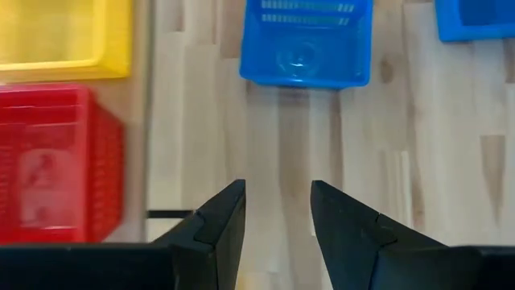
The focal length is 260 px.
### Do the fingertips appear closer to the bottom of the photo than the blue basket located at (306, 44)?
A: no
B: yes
B

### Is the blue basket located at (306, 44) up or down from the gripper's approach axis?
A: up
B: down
A

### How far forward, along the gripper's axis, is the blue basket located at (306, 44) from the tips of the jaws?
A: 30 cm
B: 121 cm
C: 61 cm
A

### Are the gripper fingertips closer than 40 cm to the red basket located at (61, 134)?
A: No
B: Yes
B

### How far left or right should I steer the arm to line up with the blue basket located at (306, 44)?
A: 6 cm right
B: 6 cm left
A

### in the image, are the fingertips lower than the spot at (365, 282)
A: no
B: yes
A

